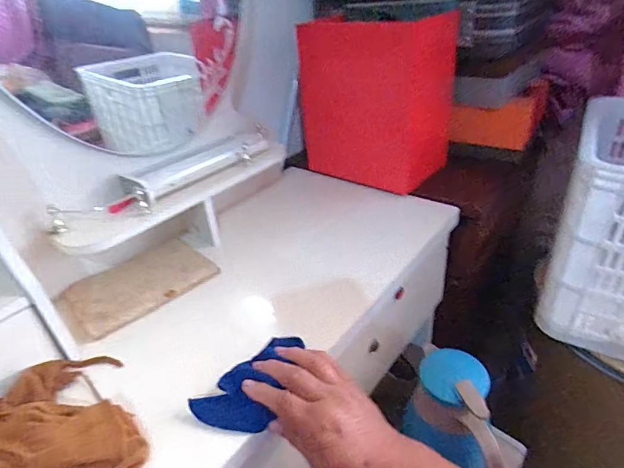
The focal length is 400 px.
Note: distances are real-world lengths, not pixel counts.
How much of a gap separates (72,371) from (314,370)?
271 mm

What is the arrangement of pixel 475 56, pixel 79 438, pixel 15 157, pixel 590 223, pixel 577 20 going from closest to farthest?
pixel 79 438 → pixel 15 157 → pixel 590 223 → pixel 475 56 → pixel 577 20

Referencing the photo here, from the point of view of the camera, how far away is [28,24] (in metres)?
2.204

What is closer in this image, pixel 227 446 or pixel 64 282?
pixel 227 446

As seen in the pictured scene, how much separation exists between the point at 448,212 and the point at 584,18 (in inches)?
19.62

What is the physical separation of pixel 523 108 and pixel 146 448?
2.563ft

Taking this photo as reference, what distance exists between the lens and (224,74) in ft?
2.201

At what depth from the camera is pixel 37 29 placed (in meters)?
2.216

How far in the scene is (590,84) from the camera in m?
0.808

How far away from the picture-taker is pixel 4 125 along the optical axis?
0.461 metres

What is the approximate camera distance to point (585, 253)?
22.38 inches

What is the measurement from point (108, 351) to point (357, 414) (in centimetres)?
29.8

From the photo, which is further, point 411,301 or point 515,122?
point 515,122

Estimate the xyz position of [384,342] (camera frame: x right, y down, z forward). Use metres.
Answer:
(0.107, 0.160, 0.594)

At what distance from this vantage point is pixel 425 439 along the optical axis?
0.567 metres

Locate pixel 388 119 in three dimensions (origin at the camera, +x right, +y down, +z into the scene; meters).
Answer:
(0.135, -0.204, 0.717)

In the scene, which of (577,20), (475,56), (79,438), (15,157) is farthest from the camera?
(577,20)

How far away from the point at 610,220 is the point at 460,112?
0.426 m

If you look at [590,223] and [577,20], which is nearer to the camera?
[590,223]

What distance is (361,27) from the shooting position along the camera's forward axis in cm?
68.7

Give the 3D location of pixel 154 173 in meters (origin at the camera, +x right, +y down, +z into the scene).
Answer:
(-0.229, -0.088, 0.587)

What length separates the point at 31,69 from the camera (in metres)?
2.291

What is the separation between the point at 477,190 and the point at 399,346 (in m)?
0.418
